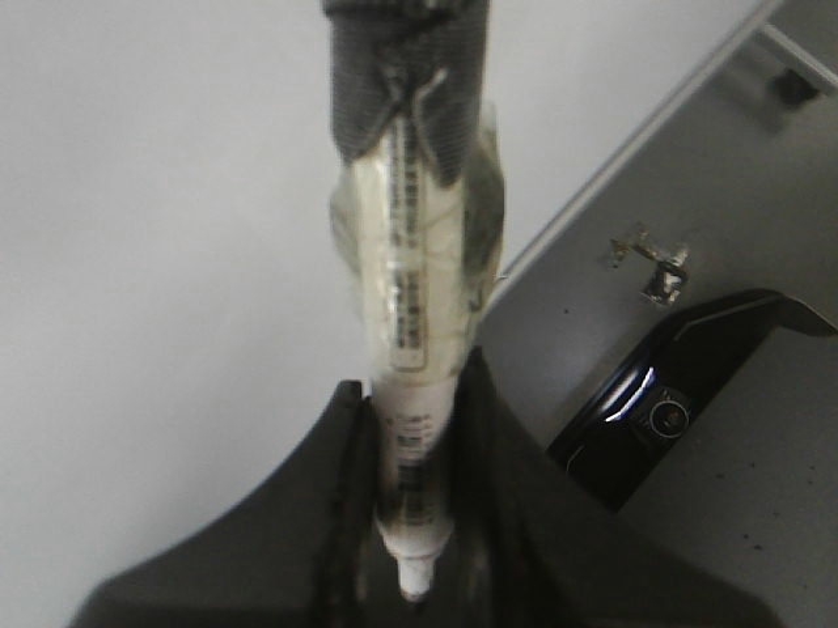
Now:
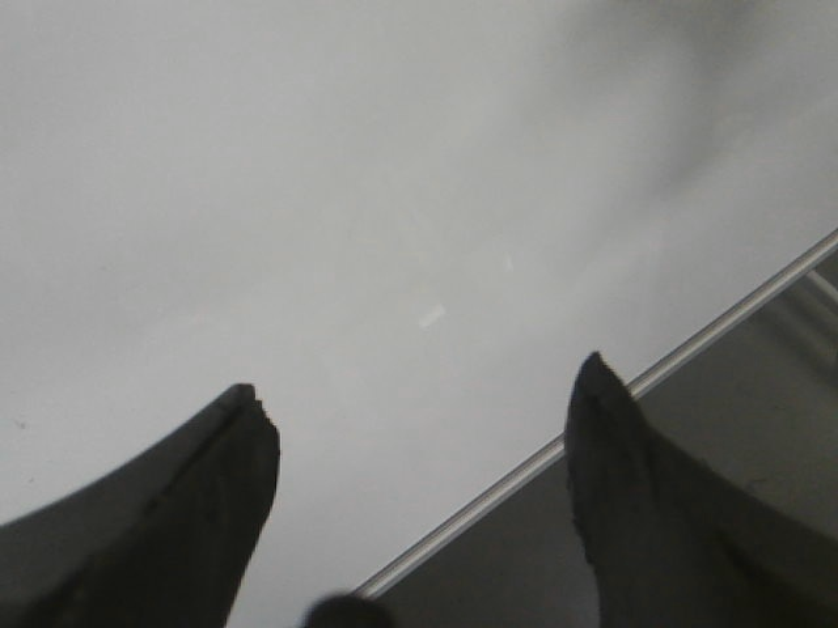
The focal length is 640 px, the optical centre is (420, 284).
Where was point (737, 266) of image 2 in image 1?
[666, 45]
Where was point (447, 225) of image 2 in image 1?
[312, 90]
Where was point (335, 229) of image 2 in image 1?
[161, 134]
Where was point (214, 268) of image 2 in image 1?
[8, 230]
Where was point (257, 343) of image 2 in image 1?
[109, 297]
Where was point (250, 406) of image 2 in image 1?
on the gripper
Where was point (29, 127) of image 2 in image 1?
out of view
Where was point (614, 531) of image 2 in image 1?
on the gripper
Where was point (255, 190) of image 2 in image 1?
[22, 113]
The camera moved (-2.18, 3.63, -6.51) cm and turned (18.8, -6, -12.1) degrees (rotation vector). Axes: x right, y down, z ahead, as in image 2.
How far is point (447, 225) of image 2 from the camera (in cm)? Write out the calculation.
Match in image 1: (312, 90)
Lens distortion: small
Corrected for the turn = (312, 90) rotated by (-18.8, 6, 12.1) degrees = (402, 295)
Disparity in y = 295 - 225 = 70 px
Pixels from centre = 295 - 284 = 11 px
Depth = (focal length · move down - pixels from centre · move ahead) / disparity = (640 · 3.63 - 11 · (-6.51)) / 70 = (2323.2 - (-71.61)) / 70 = 2394.81 / 70 = 34.2 cm
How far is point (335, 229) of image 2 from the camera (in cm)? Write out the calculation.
Match in image 1: (161, 134)
Lens distortion: small
Corrected for the turn = (161, 134) rotated by (-18.8, 6, 12.1) degrees = (256, 306)
Disparity in x = 256 - 335 = -79 px
Pixels from centre = 256 - 420 = -164 px
Depth = (focal length · move right - pixels from centre · move ahead) / disparity = (640 · (-2.18) - (-164) · (-6.51)) / (-79) = (-1395.2 - 1067.64) / (-79) = -2462.84 / (-79) = 31.2 cm
